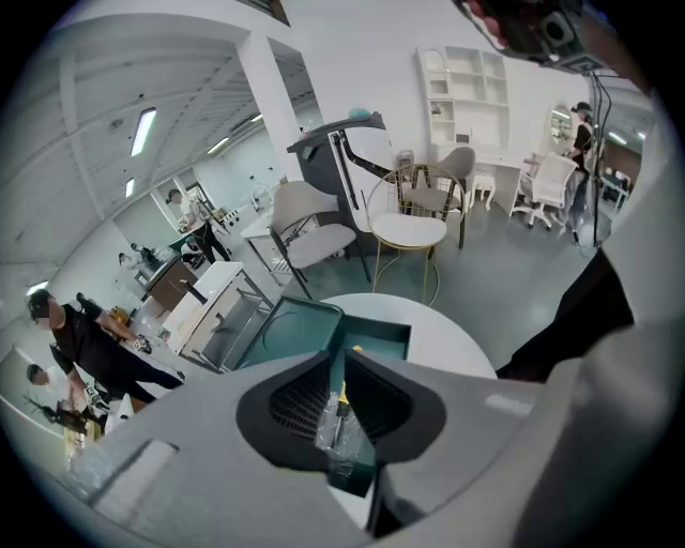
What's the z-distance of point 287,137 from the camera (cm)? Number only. 126.4
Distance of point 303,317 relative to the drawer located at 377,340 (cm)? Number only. 14.4
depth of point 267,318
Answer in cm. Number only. 28.4
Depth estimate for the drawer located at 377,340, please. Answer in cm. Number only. 28.4
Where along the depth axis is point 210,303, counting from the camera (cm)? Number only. 82.5
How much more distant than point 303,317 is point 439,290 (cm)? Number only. 74.5
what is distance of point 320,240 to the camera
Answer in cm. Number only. 103.7
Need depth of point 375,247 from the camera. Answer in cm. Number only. 139.8
